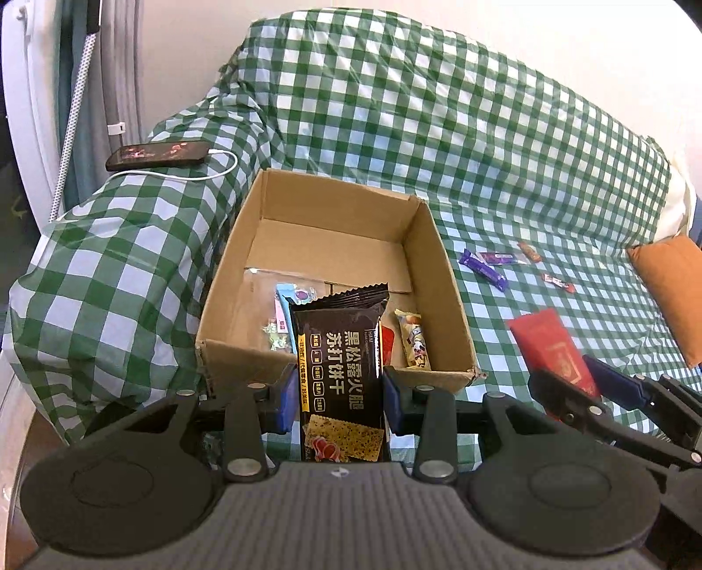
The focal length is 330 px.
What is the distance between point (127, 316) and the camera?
254mm

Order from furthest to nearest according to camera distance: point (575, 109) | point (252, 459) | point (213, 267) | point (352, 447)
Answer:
1. point (575, 109)
2. point (213, 267)
3. point (352, 447)
4. point (252, 459)

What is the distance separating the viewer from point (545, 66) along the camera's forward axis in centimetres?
62.4

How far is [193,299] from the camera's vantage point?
382 millimetres

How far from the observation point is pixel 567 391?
122mm

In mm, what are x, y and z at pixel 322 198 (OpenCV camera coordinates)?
(-34, -158, 530)

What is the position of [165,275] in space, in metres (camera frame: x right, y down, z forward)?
(-0.186, -0.019, 0.308)

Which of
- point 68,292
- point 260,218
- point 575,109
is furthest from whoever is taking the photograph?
point 575,109

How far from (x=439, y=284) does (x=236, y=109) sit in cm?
54.9

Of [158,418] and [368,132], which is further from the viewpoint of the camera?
[368,132]

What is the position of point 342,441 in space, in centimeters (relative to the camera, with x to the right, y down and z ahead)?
(0.0, 6.7, 13.6)

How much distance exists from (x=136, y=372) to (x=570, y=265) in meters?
0.955

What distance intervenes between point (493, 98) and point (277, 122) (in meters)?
0.525

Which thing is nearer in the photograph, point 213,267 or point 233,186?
point 213,267

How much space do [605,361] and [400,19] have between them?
34.90 inches

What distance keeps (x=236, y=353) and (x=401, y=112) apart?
647 millimetres

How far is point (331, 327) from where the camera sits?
150mm

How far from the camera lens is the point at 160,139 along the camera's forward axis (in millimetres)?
447

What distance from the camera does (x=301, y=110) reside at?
654 mm

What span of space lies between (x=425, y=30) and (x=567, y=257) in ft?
2.291

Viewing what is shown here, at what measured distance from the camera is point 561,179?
731mm

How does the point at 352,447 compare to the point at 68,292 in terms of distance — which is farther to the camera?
the point at 68,292

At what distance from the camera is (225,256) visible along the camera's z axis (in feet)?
1.127
